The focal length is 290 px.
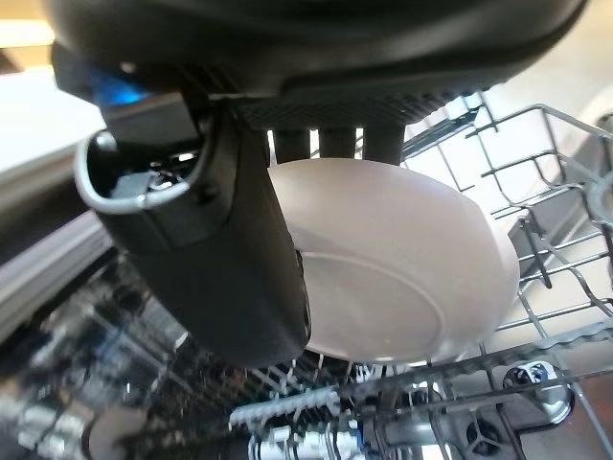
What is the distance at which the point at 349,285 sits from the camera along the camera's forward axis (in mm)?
121

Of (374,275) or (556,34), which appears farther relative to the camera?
(374,275)

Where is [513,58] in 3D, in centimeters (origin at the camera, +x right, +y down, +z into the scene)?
(3.3, -2.8, 4.5)

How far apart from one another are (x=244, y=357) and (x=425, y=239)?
7.5 cm

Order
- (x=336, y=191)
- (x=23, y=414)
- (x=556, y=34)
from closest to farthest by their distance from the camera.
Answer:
(x=556, y=34) → (x=336, y=191) → (x=23, y=414)

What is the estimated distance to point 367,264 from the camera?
108mm

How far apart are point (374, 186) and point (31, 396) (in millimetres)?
277

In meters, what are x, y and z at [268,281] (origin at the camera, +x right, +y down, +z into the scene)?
(-0.008, 0.009, 0.062)

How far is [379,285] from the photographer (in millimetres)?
118

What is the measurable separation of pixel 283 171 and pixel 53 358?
244mm

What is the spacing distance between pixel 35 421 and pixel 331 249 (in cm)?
25.1

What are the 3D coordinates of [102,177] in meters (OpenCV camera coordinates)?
(-0.034, -0.010, 0.048)

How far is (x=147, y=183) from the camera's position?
47 mm

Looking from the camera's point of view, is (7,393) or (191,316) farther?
(7,393)

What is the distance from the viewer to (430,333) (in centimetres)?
14.1

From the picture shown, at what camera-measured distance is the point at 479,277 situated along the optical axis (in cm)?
11.9

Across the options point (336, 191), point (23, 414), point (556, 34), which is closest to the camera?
point (556, 34)

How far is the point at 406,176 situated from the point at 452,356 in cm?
10.5

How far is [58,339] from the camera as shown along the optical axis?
22.5cm

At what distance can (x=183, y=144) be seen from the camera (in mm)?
46

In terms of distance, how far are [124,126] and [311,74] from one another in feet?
0.10

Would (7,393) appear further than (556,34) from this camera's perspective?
Yes

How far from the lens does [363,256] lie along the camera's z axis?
106 millimetres
